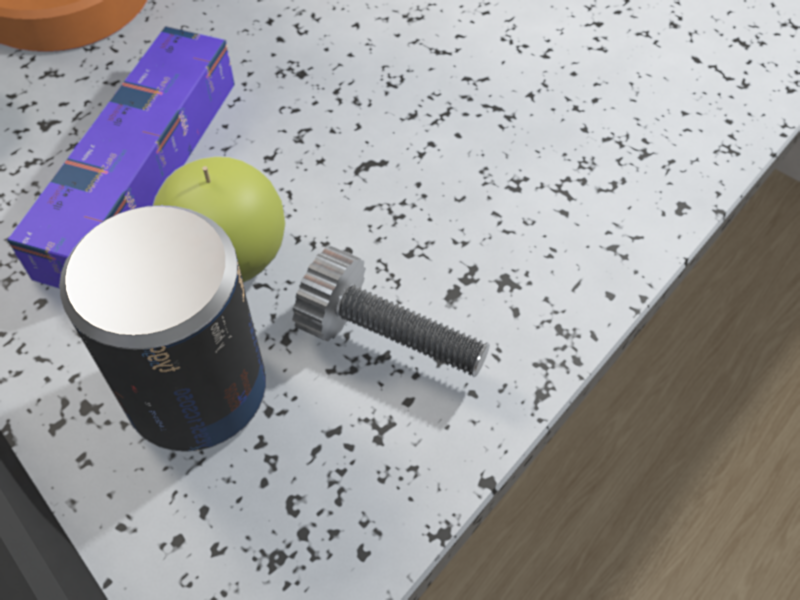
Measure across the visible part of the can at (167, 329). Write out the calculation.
True size ≈ 7.2 cm
Edges: (99, 370), (243, 285)
Apparent size = √((243 - 99)² + (370 - 285)²) = 167 px
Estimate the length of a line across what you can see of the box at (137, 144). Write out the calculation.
True size ≈ 19.0 cm
Edges: (37, 281), (216, 38)
Apparent size = √((216 - 37)² + (281 - 38)²) = 302 px
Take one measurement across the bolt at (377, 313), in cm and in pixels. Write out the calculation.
True size ≈ 10.1 cm
Edges: (301, 281), (485, 359)
Apparent size = √((485 - 301)² + (359 - 281)²) = 200 px
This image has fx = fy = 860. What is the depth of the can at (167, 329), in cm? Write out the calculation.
Distance from the camera = focal length · true size / apparent size = 860 · 7.2 / 167 = 37.1 cm
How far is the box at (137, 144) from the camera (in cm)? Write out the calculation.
Distance from the camera = focal length · true size / apparent size = 860 · 19.0 / 302 = 54.1 cm
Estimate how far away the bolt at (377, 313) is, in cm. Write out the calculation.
Distance from the camera = focal length · true size / apparent size = 860 · 10.1 / 200 = 43.4 cm
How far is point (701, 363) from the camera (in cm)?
133.0
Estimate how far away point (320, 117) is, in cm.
56.4
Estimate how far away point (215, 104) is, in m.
0.558
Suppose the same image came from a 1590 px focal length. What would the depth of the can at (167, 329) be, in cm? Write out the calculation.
Distance from the camera = focal length · true size / apparent size = 1590 · 7.2 / 167 = 68.6 cm
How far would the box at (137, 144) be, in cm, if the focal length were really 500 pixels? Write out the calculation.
Distance from the camera = focal length · true size / apparent size = 500 · 19.0 / 302 = 31.5 cm
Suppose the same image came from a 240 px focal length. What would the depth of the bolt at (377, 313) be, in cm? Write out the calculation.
Distance from the camera = focal length · true size / apparent size = 240 · 10.1 / 200 = 12.1 cm
